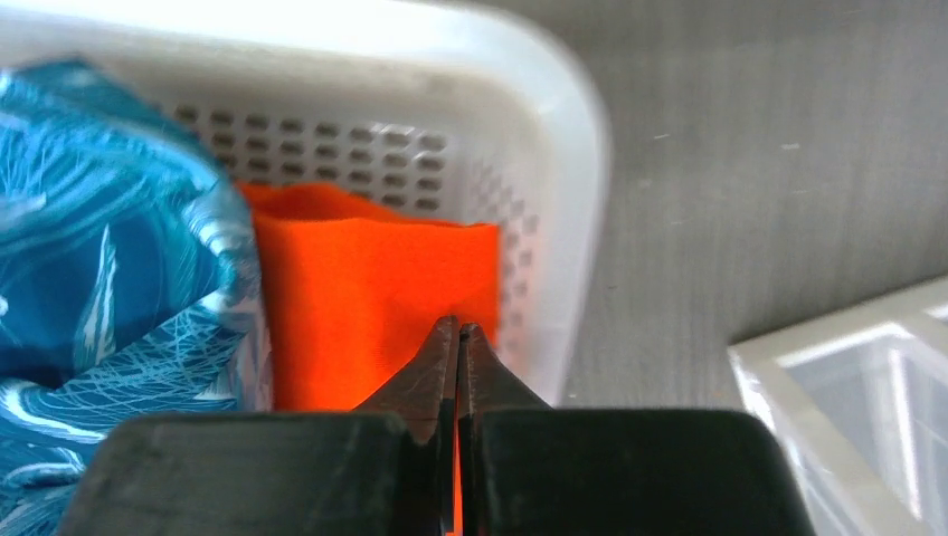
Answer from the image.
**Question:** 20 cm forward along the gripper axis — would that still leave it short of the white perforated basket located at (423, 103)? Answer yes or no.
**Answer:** No

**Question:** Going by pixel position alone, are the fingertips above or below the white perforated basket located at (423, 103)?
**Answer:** Below

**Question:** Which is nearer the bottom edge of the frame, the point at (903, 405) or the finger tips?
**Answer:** The point at (903, 405)

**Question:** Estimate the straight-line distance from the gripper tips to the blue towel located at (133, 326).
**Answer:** About 9.1 cm

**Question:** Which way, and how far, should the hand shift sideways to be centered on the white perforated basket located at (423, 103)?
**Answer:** Left: 1.7 cm

